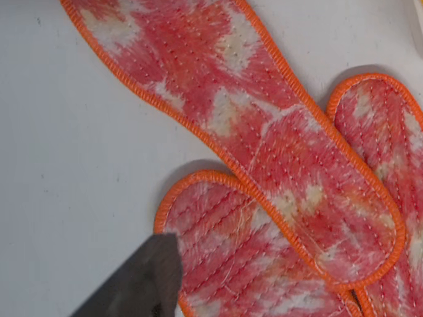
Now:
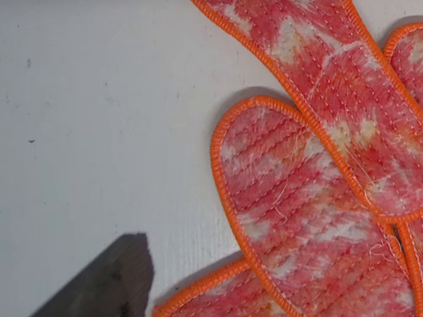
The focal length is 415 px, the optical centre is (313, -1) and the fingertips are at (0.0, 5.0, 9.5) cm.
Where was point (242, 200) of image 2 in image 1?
[190, 282]
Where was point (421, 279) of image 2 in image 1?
out of view
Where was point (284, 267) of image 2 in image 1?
out of view
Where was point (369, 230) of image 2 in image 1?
[325, 298]
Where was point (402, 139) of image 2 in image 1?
[350, 201]
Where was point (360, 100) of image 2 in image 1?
[303, 165]
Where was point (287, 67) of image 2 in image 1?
[224, 140]
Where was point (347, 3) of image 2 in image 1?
[282, 66]
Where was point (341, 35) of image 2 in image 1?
[278, 100]
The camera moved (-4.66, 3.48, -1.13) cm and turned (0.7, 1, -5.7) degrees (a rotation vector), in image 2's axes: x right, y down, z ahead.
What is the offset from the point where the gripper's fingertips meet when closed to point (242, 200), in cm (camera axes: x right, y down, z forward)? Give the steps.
In image 1: (190, 282)
Lens distortion: small
With the camera's turn undone = (190, 282) rotated by (-0.7, -1, 5.7) degrees = (153, 277)
Parallax in x = 153 - 242 = -89 px
Pixels from centre = 153 - 313 = -160 px
Depth = (focal length * move right - pixels from centre * move ahead) / parallax = (415 * (-4.66) - (-160) * (-1.13)) / (-89) = (-1933.9 - 180.8) / (-89) = -2114.7 / (-89) = 23.8 cm
Right of the camera ~ -4.1 cm
Down from the camera ~ 10.8 cm
From the fingertips = (right, down, depth) - fingertips = (-4.1, 10.8, 23.8) - (0.0, 5.0, 9.5) = (-4.1, 5.8, 14.3) cm
Is that point where the fingertips would close? no
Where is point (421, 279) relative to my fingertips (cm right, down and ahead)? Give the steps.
In image 1: out of view, so can't triangulate
Estimated depth ~ 25.3 cm
Right of the camera ~ 6.5 cm
Down from the camera ~ 16.0 cm
From the fingertips = (right, down, depth) - fingertips = (6.5, 16.0, 25.3) - (0.0, 5.0, 9.5) = (6.5, 11.0, 15.8) cm
Is that point where the fingertips would close? no
